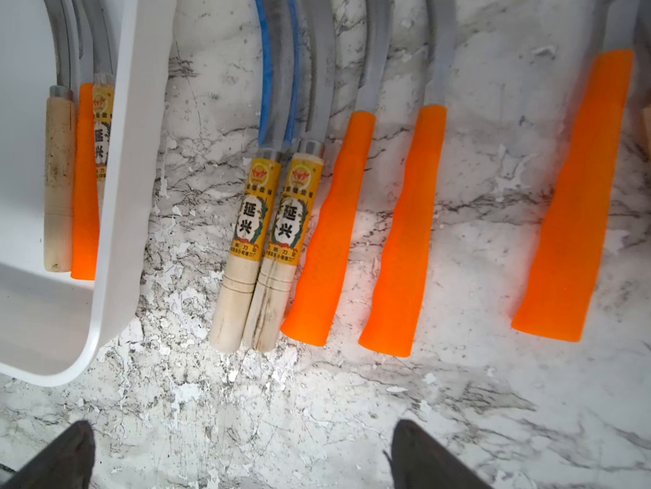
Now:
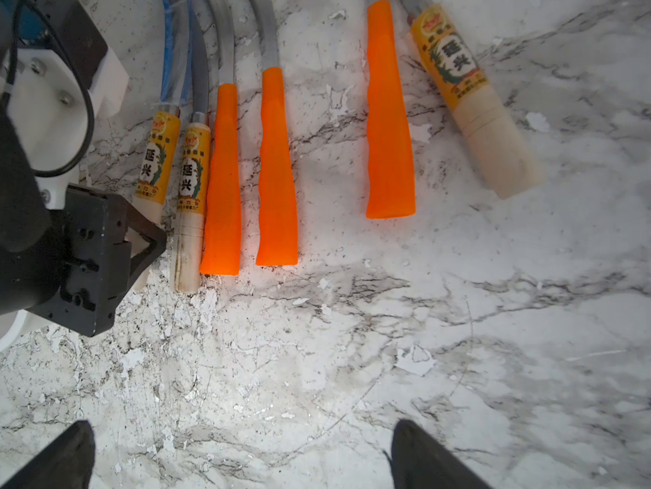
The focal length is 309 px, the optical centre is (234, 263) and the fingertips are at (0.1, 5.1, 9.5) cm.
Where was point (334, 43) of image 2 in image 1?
[528, 91]
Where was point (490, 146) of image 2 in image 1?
out of view
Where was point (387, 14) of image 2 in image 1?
[624, 73]
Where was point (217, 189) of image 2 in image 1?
[323, 243]
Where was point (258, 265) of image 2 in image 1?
[358, 343]
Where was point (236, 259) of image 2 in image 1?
[329, 325]
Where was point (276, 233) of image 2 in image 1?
[393, 320]
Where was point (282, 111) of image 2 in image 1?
[435, 167]
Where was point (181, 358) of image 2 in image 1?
[242, 407]
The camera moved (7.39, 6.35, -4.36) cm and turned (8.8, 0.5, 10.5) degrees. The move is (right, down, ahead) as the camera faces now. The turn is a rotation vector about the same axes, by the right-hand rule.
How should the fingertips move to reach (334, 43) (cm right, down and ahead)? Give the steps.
Match in image 1: (528, 91)
Lens distortion: small
Without the rotation = (528, 91) rotated by (-8.8, -0.5, -10.5) degrees = (471, 105)
Shift in x = 471 - 334 = 137 px
Pixels from centre = 471 - 234 = 237 px
Depth = (focal length × move right - pixels from centre × move ahead) / shift = (309 × 7.39 - 237 × (-4.36)) / 137 = (2283.51 - (-1033.32)) / 137 = 3316.83 / 137 = 24.2 cm
Right of the camera ≈ 7.8 cm
Down from the camera ≈ -16.1 cm
From the fingertips = (right, down, depth) - fingertips = (7.8, -16.1, 24.2) - (0.1, 5.1, 9.5) = (7.7, -21.2, 14.7) cm
Between the fingers? no
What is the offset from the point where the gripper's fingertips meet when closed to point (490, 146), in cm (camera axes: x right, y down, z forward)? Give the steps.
Match in image 1: out of view, so can't triangulate
Depth by eye ≈ 18.8 cm
Right of the camera ≈ 15.6 cm
Down from the camera ≈ -6.7 cm
From the fingertips = (right, down, depth) - fingertips = (15.6, -6.7, 18.8) - (0.1, 5.1, 9.5) = (15.5, -11.8, 9.3) cm
Between the fingers? no
